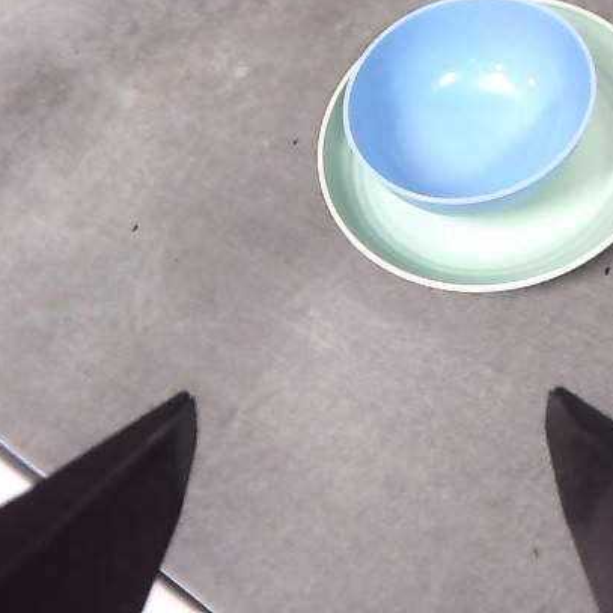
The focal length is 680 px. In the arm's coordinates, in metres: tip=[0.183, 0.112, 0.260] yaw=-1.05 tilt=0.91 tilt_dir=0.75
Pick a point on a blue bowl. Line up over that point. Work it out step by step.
Blue bowl: at (470, 97)
Spot straight below the gripper: (508, 545)
Gap right in the image ≈ 0.000 m
Gap up in the image ≈ 0.267 m
Image right, in the arm's axes = (cos(yaw), sin(yaw)) = (cos(-1.05), sin(-1.05)) = (0.498, -0.867)
Image up, in the arm's axes = (-sin(yaw), cos(yaw)) = (0.867, 0.498)
Move = gap right * image right + gap up * image up = 0.000 * (0.498, -0.867) + 0.267 * (0.867, 0.498) = (0.231, 0.133) m
New position = tip + move = (0.183, 0.112) + (0.231, 0.133) = (0.414, 0.245) m
Length of the move = sqrt(0.231^2 + 0.133^2) = 0.267 m
Lined up before moving (within 0.02 m)? 0.267 >= 0.02, so no
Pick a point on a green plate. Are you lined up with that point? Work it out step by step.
Green plate: at (514, 247)
Spot straight below the gripper: (508, 545)
Gap right in the image ≈ 0.017 m
Gap up in the image ≈ 0.155 m
Image right, in the arm's axes = (cos(yaw), sin(yaw)) = (cos(-1.05), sin(-1.05)) = (0.498, -0.867)
Image up, in the arm's axes = (-sin(yaw), cos(yaw)) = (0.867, 0.498)
Move = gap right * image right + gap up * image up = 0.017 * (0.498, -0.867) + 0.155 * (0.867, 0.498) = (0.143, 0.062) m
New position = tip + move = (0.183, 0.112) + (0.143, 0.062) = (0.326, 0.174) m
Length of the move = sqrt(0.143^2 + 0.062^2) = 0.156 m
Lined up (within 0.02 m)? 0.156 >= 0.02, so no
